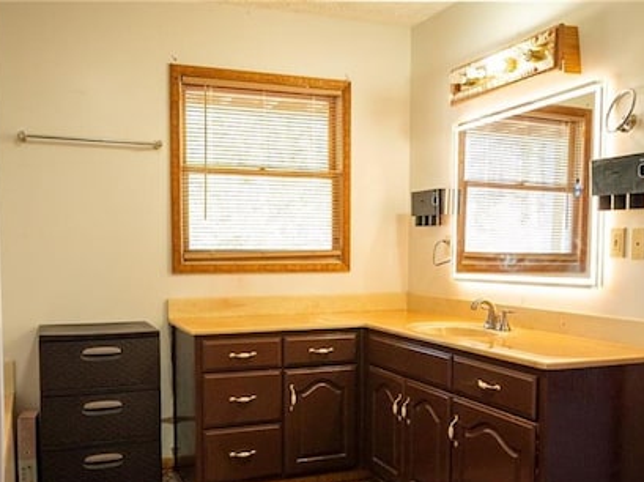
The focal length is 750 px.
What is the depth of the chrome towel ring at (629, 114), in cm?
271.3
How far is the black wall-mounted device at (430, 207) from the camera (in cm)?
387.9
